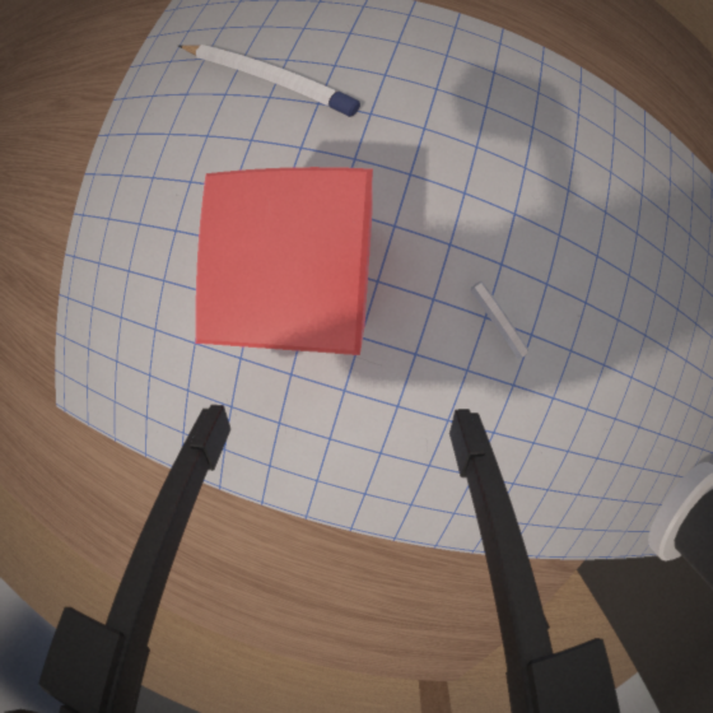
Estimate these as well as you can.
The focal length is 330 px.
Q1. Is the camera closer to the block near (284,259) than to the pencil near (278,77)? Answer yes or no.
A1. yes

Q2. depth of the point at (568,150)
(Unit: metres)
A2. 0.124

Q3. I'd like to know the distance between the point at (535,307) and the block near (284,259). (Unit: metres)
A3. 0.121

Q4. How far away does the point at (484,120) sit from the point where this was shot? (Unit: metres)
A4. 0.124

